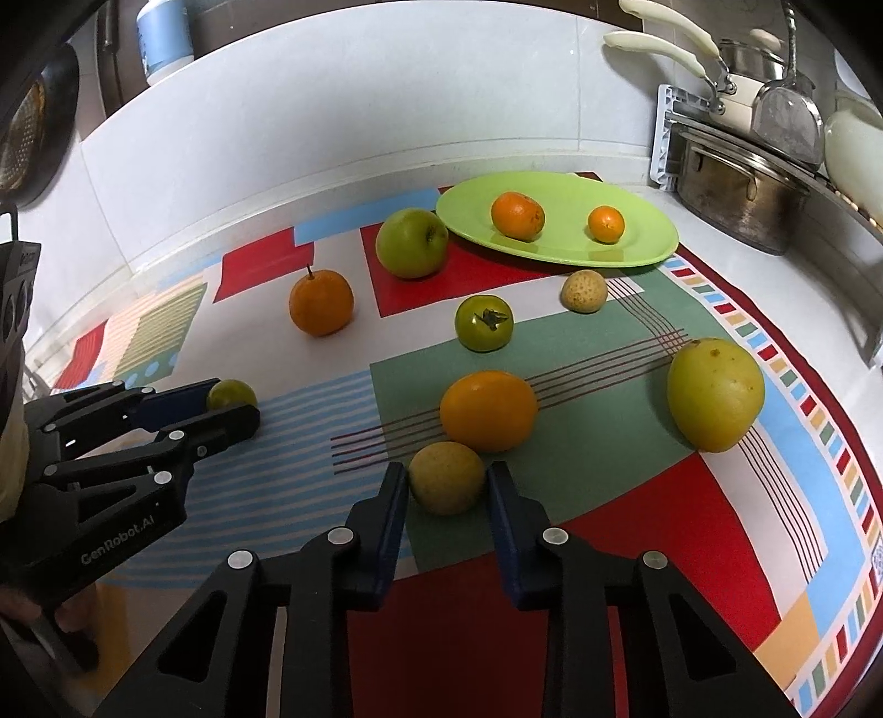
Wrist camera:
Before I pick it up, is the orange located at 489,410 wider than 1.8 cm? Return a boolean.
True

Tell me which of the green plate and the orange located at 489,410 sits nearer to the lens.
It's the orange.

Give the 3D distance separating the orange located at 489,410 and the green plate located at 568,198.
It comes to 29.2 cm.

